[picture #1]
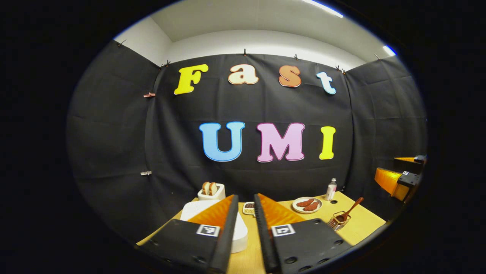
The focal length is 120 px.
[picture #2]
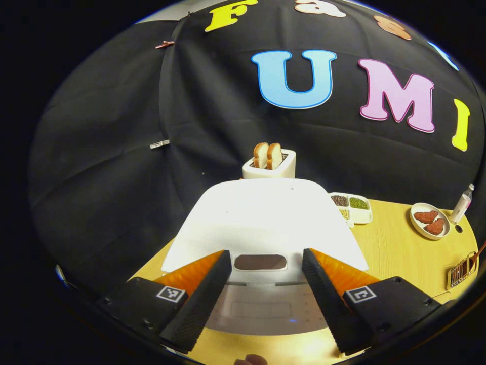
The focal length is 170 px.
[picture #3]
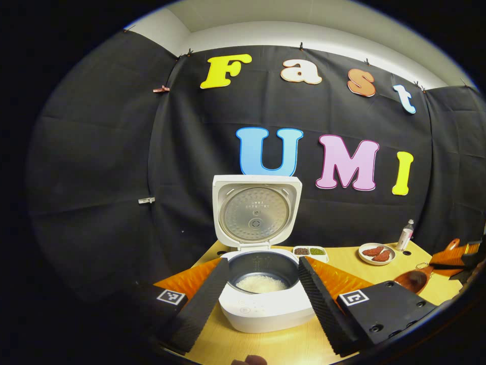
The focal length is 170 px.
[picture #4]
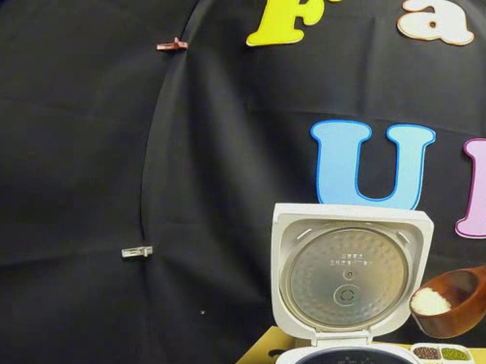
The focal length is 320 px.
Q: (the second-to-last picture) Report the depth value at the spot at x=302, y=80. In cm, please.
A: Approx. 67.0 cm
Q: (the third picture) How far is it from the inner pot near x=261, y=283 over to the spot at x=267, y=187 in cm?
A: Approx. 33.1 cm
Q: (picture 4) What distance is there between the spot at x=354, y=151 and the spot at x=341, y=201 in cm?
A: Approx. 15.3 cm
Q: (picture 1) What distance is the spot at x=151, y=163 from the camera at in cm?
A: Approx. 79.1 cm
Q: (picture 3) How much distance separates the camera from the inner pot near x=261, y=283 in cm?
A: Approx. 39.9 cm
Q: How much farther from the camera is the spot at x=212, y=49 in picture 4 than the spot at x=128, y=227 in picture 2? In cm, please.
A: 29.7 cm
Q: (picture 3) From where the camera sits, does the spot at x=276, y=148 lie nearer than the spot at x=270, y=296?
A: No
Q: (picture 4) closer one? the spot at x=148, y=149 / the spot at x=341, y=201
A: The spot at x=341, y=201
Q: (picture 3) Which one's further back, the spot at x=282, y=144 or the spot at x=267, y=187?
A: The spot at x=282, y=144
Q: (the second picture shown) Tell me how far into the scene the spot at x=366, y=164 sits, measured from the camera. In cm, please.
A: Approx. 48.9 cm
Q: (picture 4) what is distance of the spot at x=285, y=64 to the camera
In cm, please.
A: Approx. 85.3 cm
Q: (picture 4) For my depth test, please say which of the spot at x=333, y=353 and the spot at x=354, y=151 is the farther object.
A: The spot at x=354, y=151
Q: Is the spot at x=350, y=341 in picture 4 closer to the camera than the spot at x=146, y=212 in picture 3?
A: Yes
